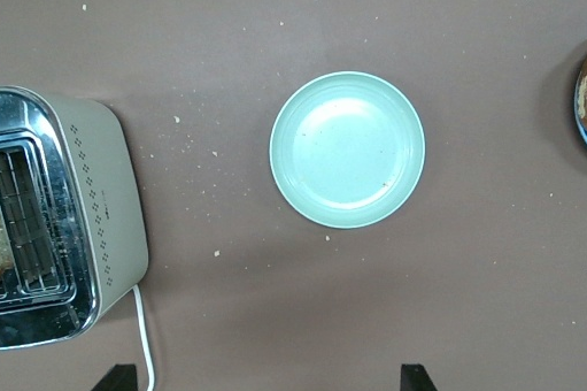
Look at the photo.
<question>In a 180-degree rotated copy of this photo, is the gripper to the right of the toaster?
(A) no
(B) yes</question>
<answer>A</answer>
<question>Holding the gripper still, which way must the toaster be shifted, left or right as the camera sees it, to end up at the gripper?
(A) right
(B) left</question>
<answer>A</answer>
